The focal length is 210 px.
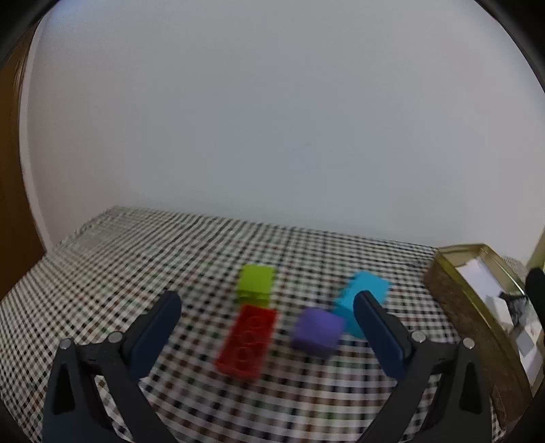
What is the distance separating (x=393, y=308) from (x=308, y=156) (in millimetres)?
257

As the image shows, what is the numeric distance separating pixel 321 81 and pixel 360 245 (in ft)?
0.915

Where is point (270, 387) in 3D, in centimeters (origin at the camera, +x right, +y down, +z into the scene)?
(0.3, 12.6, 13.4)

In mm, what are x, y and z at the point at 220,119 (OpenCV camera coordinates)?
(-79, -193, 310)

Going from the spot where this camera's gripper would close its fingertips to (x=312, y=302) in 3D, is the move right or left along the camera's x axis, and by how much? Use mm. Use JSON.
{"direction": "right", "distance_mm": 51}

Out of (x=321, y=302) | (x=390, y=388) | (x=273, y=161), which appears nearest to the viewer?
(x=390, y=388)

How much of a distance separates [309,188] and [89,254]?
40.9cm

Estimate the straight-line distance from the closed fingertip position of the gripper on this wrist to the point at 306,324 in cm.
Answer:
7.0

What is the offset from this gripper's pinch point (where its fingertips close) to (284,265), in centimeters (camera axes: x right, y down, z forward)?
(2.5, 1.0, 14.9)

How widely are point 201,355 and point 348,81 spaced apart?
1.309ft

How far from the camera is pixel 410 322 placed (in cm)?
18.4

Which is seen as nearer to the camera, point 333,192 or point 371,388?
point 371,388

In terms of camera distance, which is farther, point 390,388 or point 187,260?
point 187,260

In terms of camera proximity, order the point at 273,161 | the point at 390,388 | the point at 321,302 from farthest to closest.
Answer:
the point at 273,161, the point at 321,302, the point at 390,388

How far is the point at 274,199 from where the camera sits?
0.365 metres

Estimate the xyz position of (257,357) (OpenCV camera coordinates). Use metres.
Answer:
(-0.008, 0.100, 0.144)

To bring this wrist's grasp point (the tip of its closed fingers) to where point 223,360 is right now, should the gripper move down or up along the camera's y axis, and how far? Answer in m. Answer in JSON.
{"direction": "down", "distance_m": 0.066}

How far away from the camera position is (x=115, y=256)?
26.9 cm

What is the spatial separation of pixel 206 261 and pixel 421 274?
0.331 metres

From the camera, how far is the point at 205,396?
0.403ft

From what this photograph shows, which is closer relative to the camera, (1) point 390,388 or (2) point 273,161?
(1) point 390,388

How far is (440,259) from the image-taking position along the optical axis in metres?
0.200

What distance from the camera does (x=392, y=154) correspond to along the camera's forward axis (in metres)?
0.281

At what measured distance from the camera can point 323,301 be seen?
22.2 centimetres

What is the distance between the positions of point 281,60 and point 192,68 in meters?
0.158

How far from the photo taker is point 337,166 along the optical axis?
1.029 feet

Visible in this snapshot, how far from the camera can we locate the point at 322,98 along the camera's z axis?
264mm
